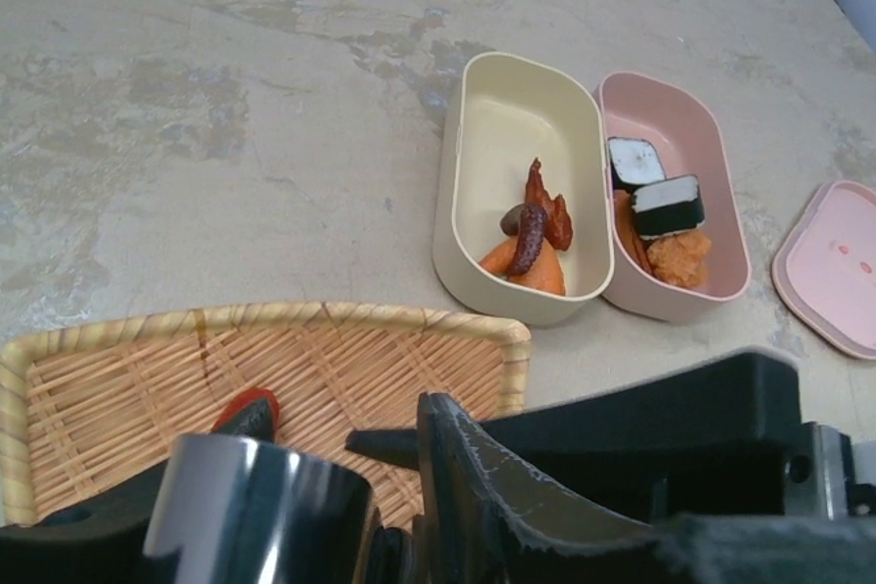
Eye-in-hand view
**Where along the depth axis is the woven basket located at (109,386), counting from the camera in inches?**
9.6

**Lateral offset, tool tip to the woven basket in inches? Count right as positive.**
-4.4

